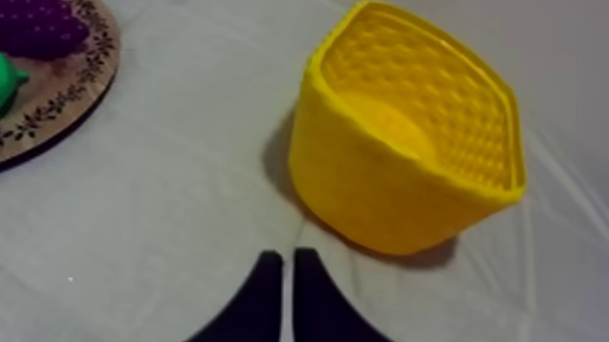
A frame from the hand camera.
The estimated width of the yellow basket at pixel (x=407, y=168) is 16 cm.
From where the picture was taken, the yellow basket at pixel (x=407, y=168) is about 27 cm away.
